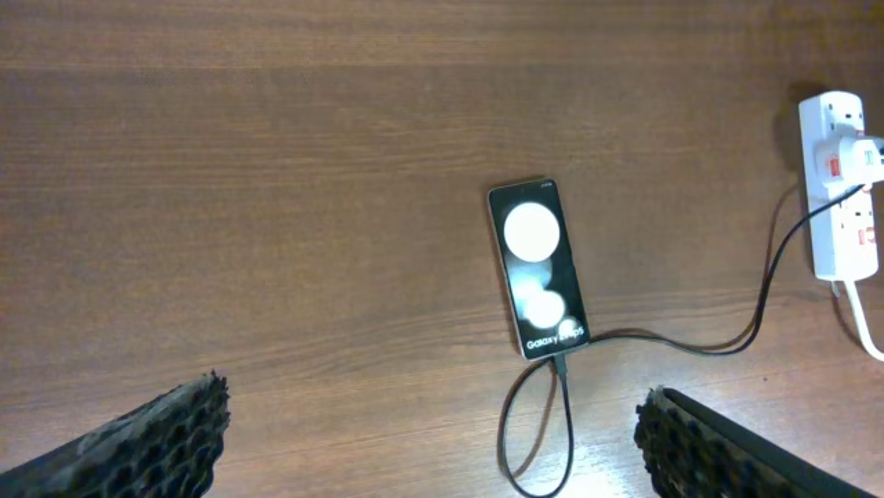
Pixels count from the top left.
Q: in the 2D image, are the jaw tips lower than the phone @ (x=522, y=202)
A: Yes.
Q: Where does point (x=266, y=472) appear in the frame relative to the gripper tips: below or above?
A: Below.
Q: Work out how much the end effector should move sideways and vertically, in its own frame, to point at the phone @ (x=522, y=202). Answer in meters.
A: 0.076 m to the right, 0.076 m down.
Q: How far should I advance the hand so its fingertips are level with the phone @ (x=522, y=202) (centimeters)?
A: Around 33.4 cm.
